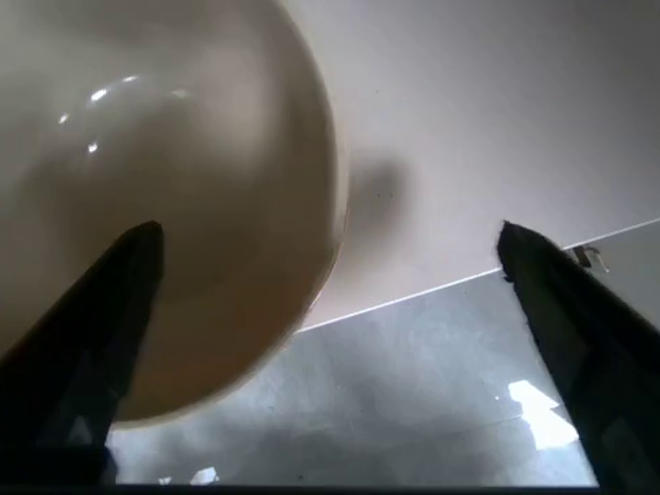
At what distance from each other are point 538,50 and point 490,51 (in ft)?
0.061

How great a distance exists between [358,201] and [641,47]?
124 mm

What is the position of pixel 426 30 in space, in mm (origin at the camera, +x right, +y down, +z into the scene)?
(41, -93, 196)

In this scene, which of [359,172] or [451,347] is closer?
[359,172]

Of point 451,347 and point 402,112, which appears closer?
point 402,112

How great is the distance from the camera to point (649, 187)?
0.180m

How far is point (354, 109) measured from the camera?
0.200m

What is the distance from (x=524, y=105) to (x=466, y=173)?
0.117ft

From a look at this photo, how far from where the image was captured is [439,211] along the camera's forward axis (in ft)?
0.632

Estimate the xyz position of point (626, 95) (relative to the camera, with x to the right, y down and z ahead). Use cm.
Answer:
(11.5, -5.9, 18.2)

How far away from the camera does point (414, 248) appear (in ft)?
0.635

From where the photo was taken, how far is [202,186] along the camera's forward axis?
0.207m

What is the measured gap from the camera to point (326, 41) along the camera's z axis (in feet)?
0.664

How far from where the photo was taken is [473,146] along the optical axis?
19.2 centimetres

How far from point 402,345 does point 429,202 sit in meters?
0.477

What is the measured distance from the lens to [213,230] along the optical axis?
0.206 metres

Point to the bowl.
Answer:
[110, 179]
